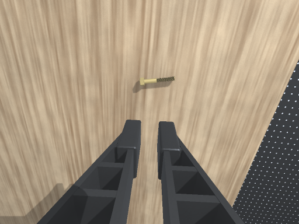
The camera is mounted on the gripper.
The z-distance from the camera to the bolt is 19.9 centimetres.
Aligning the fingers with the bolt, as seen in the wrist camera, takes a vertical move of 1.0 centimetres up.
